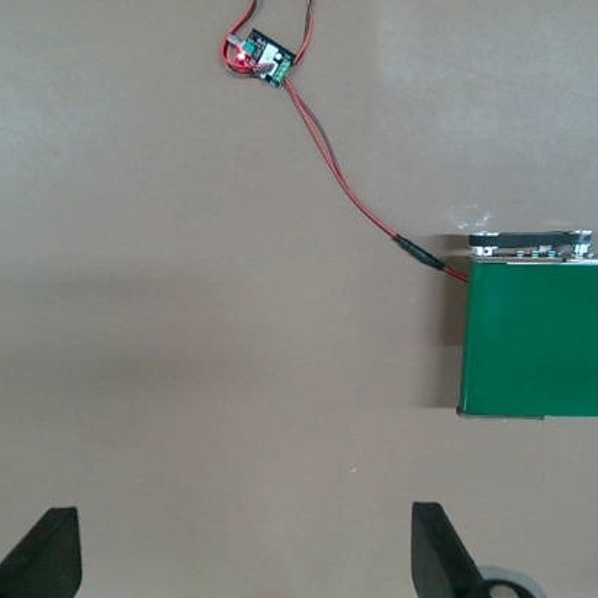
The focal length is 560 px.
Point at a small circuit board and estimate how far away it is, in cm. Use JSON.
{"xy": [272, 60], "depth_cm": 53.3}
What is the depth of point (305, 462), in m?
0.639
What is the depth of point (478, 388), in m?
0.539
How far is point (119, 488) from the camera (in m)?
0.658
